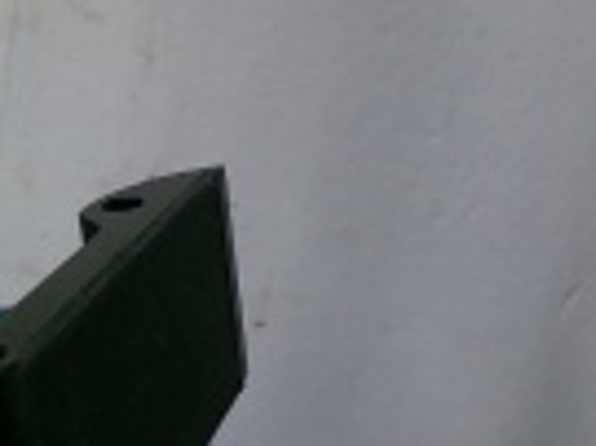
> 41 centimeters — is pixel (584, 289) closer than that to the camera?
Yes.
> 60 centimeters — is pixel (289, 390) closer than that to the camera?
Yes.
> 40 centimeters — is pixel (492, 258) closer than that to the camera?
Yes.
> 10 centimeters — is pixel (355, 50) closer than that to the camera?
No.
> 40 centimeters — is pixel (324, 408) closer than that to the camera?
Yes.
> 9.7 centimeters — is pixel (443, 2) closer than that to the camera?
No.
